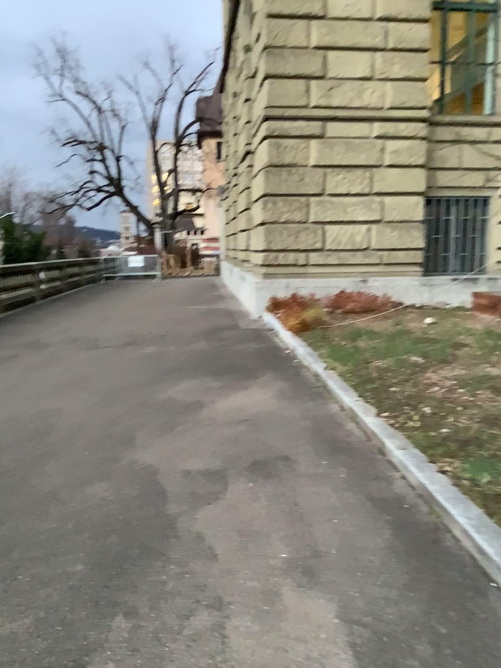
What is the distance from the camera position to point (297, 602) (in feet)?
7.27

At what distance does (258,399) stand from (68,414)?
5.22ft

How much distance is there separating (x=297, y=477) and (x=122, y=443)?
132 centimetres

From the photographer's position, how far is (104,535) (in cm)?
271

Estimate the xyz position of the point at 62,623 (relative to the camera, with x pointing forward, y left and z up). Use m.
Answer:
(2.11, 0.71, -1.14)

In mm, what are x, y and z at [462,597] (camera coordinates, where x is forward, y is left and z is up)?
(2230, -858, -1094)

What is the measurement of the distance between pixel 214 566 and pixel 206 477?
2.96 feet

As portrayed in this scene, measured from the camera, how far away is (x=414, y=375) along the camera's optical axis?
4.93 meters

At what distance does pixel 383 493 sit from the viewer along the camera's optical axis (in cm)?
312

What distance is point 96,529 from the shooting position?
276cm

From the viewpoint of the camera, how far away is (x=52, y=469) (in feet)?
11.4

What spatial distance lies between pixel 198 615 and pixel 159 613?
0.51ft

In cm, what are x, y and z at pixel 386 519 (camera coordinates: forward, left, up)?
(284, -70, -99)

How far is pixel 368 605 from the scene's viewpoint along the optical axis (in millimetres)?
2189

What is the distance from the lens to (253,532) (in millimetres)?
2721

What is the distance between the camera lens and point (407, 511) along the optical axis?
292cm
